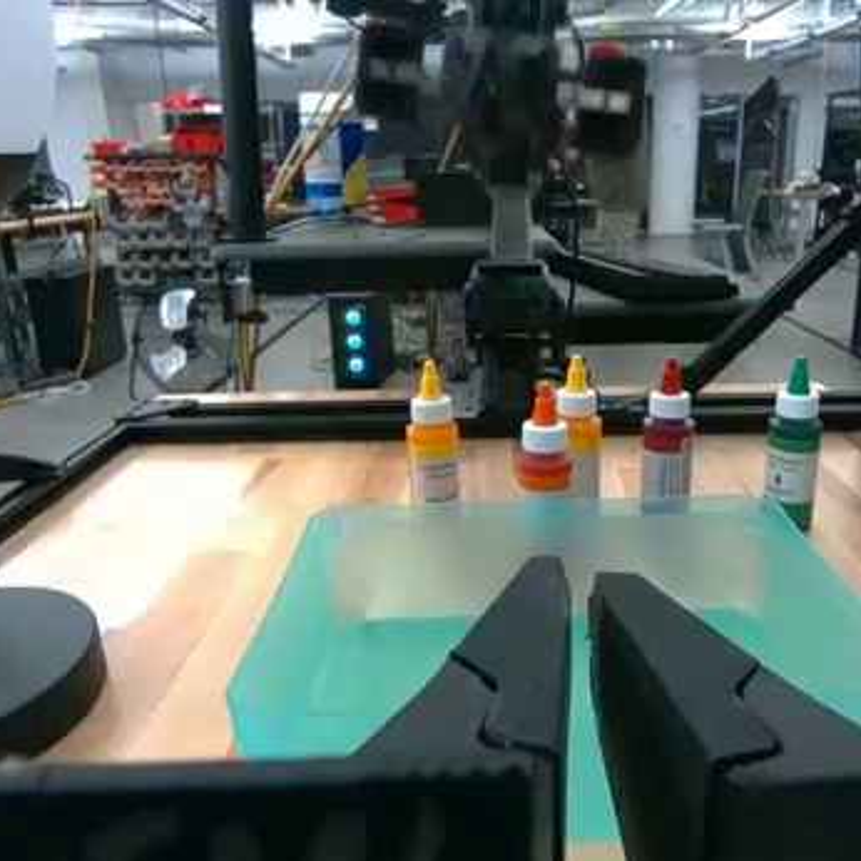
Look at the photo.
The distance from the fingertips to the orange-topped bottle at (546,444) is 402 mm.
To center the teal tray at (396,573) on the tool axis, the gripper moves 78 mm to the left and 169 mm down.
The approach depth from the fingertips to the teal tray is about 321 mm.
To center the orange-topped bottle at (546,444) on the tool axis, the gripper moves 10 mm to the right and 112 mm down.
